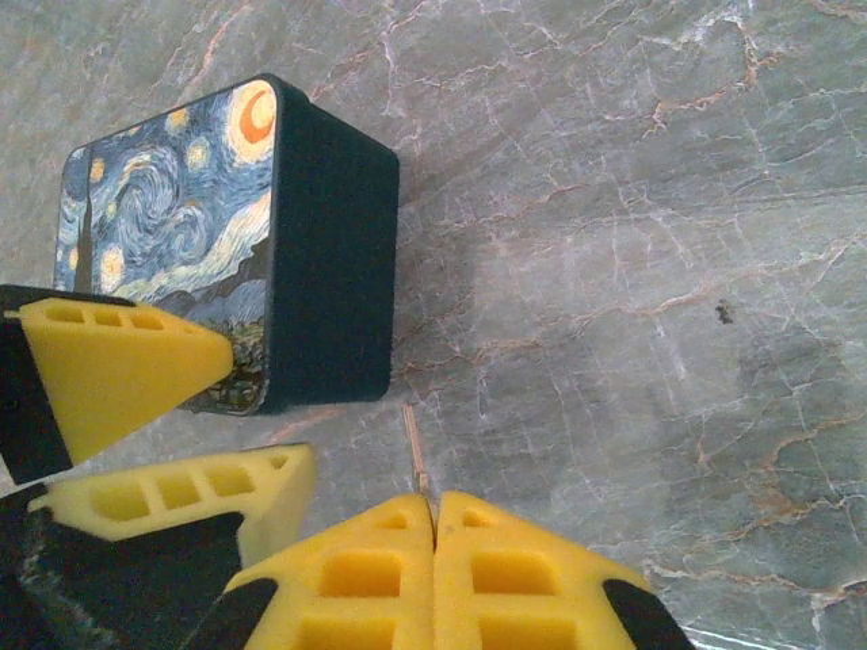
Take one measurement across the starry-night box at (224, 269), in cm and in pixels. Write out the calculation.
Real span ≈ 12.7 cm
Edges: (218, 411), (232, 87)
Apparent span = √((232 - 218)² + (411 - 87)²) = 324 px
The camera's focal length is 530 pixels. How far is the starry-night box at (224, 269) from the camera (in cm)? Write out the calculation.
Distance = focal length × real span / apparent span = 530 × 12.7 / 324 = 20.8 cm
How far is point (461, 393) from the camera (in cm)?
22.7
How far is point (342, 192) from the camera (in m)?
0.219
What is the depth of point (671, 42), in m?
0.192
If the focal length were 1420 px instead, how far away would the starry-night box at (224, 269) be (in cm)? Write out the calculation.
Distance = focal length × real span / apparent span = 1420 × 12.7 / 324 = 55.7 cm
